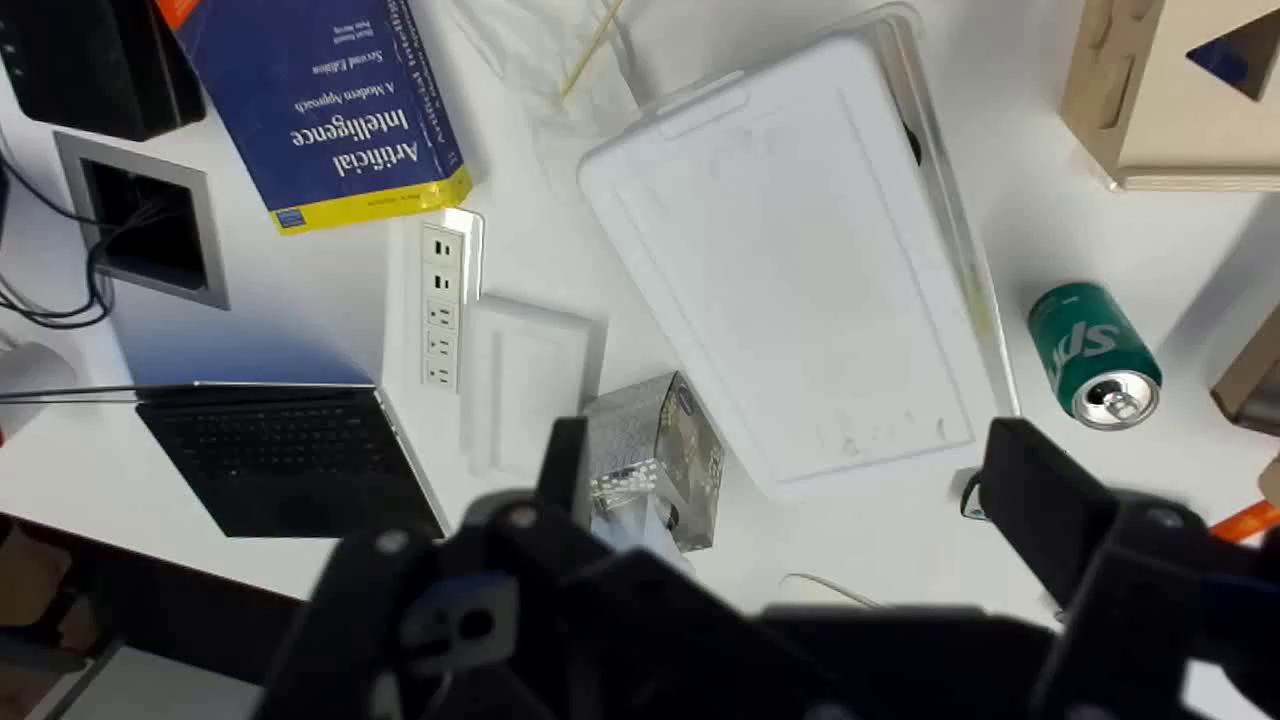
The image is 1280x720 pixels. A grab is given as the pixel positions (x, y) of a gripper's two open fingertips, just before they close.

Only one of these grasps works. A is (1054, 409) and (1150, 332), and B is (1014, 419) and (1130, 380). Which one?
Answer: A

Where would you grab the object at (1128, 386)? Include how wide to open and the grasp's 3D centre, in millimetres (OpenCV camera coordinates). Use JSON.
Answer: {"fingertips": [[1039, 398], [1169, 350]], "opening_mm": 86, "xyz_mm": [330, 9, 531]}

